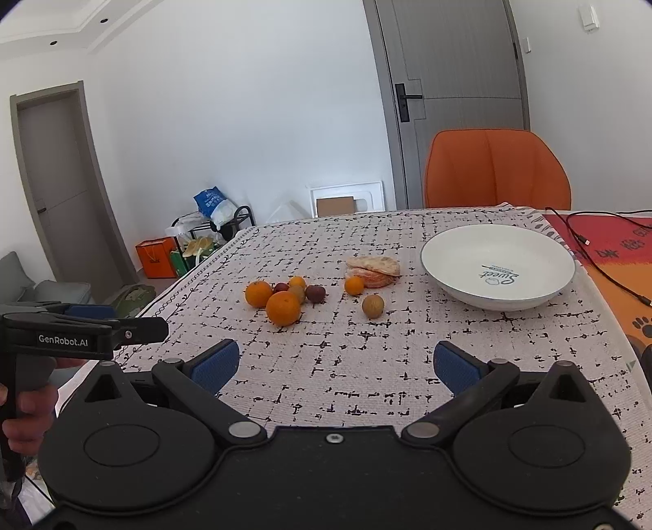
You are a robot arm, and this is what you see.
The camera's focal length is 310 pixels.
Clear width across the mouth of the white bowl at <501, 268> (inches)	7.6
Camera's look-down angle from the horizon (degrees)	26
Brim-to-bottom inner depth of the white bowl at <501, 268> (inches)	1.3
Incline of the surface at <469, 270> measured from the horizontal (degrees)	6
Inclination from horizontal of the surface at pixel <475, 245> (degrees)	35
